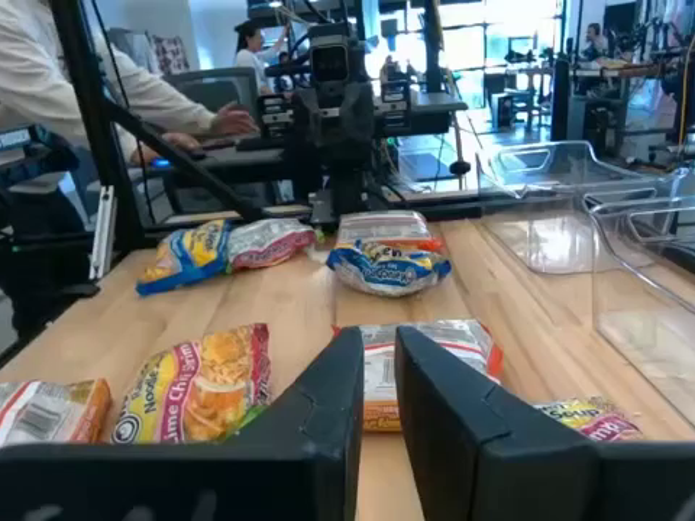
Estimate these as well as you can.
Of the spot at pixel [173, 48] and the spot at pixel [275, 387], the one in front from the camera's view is the spot at pixel [275, 387].
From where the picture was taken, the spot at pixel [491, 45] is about 4305 mm away.
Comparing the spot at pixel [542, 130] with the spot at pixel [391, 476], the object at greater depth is the spot at pixel [542, 130].
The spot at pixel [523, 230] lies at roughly 664 mm from the camera.
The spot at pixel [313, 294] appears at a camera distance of 550 mm.
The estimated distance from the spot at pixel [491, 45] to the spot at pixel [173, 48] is 2913 mm.
